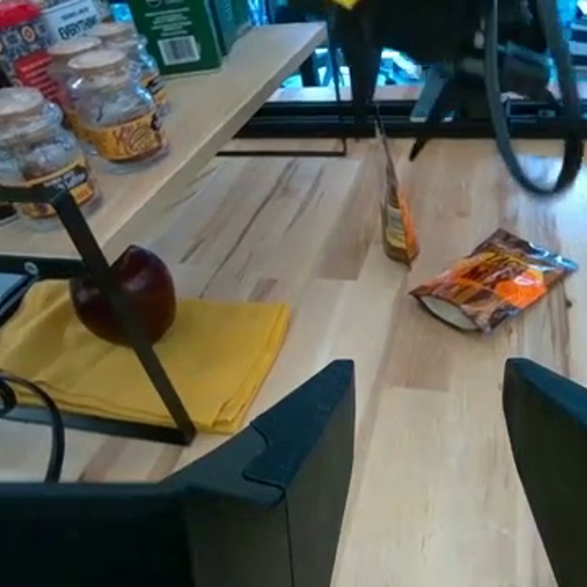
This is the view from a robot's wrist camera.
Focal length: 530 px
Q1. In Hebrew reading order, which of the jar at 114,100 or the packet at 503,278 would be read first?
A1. The packet

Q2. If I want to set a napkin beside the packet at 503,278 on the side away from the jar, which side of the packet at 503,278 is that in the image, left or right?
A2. Right

